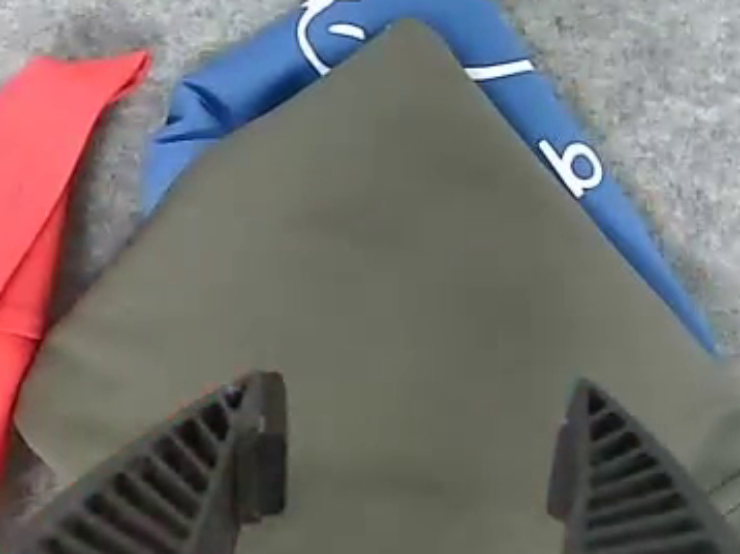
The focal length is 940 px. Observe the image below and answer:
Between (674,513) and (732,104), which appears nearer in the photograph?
(674,513)

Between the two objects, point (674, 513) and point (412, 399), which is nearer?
point (674, 513)

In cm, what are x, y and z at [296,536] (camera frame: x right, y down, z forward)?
(-1.9, 6.7, 24.4)

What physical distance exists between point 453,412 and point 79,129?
0.423 ft

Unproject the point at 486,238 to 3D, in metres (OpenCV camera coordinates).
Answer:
(0.031, -0.010, 0.248)

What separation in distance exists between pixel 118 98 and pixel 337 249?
0.088 m

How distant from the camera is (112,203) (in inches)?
10.92

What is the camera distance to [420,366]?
0.807 ft

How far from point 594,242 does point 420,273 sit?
0.047 meters

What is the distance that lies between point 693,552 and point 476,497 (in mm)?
152

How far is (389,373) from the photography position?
24.5cm

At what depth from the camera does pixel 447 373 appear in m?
0.247

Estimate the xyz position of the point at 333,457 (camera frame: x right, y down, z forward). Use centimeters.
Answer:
(-0.9, 4.7, 24.4)

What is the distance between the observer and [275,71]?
26.1cm

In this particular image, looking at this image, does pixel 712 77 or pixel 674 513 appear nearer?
pixel 674 513

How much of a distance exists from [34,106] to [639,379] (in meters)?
0.180

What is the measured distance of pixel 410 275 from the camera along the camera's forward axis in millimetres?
245

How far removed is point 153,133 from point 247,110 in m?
0.035

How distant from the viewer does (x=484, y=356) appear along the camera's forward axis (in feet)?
0.814

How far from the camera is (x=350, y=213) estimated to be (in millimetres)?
242

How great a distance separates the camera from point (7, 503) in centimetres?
27.9
